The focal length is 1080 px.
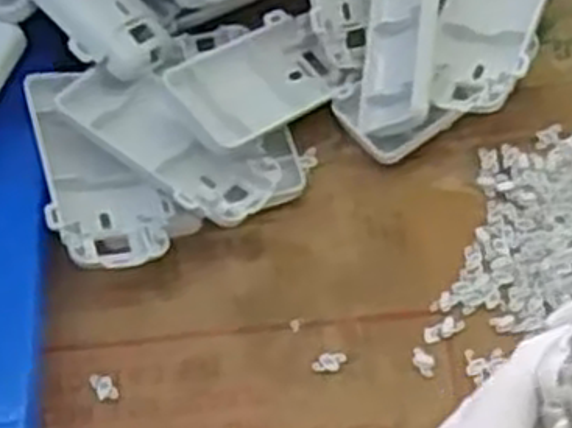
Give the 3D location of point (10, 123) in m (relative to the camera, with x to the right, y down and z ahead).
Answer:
(-0.118, -0.038, 0.484)

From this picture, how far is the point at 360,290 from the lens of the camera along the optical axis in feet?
1.55

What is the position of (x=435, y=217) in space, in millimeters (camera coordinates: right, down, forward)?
(67, 1, 482)

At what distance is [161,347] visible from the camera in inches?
18.62

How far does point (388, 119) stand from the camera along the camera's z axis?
491 mm

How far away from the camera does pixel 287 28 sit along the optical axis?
514 mm

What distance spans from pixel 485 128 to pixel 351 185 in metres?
0.07

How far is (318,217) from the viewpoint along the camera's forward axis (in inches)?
19.29

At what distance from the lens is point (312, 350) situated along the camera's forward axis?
464 mm

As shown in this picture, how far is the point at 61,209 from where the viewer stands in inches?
18.46

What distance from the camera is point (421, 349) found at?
458 millimetres

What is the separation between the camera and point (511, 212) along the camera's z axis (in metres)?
0.47

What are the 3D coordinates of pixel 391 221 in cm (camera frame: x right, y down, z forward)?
(4.8, 0.4, 48.5)
